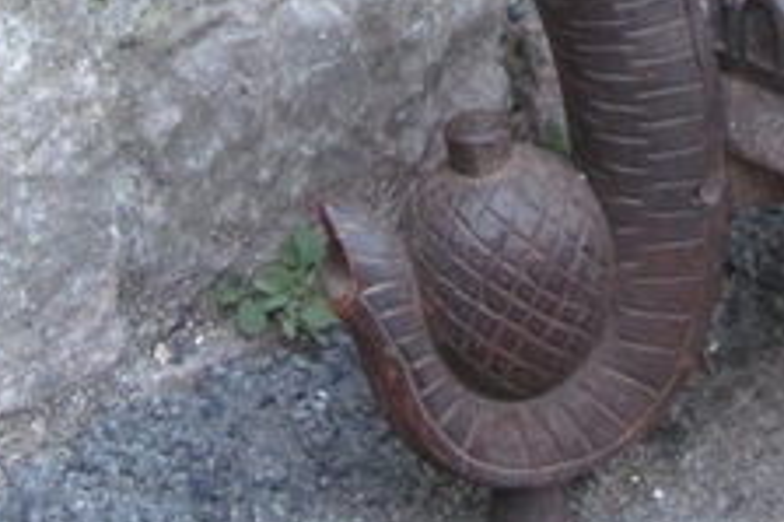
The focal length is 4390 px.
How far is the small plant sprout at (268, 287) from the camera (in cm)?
142.8
